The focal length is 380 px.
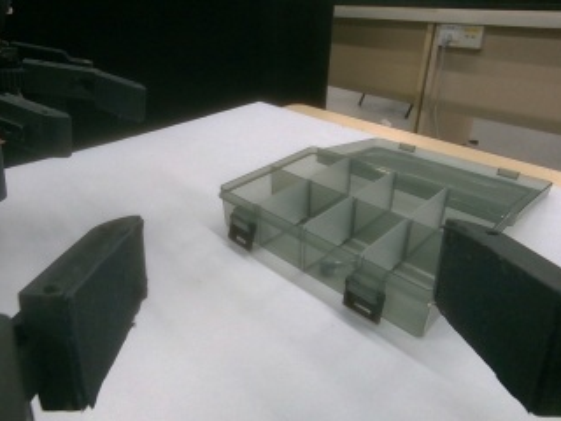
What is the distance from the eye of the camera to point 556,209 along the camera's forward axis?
371 millimetres

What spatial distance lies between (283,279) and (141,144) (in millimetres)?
339

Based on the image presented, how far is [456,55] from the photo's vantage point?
3.354 feet

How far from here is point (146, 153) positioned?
1.616 feet

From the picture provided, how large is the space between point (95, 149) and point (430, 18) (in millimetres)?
933

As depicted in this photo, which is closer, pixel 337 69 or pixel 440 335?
pixel 440 335

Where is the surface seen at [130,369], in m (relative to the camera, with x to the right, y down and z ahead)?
(-0.088, 0.094, 0.218)

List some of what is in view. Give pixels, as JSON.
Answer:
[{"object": "box", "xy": [374, 232]}]

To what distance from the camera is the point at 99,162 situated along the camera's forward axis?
469 millimetres

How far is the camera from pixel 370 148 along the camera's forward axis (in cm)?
48.3

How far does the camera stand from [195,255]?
0.312 m

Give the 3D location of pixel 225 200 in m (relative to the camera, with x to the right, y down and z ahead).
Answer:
(-0.047, -0.008, 0.322)

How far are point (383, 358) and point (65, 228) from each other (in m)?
0.292

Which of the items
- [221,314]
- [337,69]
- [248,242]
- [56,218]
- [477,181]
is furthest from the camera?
[337,69]

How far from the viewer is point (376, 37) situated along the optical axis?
115.3 cm

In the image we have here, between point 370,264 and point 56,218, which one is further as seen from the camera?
point 56,218

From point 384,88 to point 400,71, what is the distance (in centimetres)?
6.8

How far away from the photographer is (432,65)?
3.509 feet
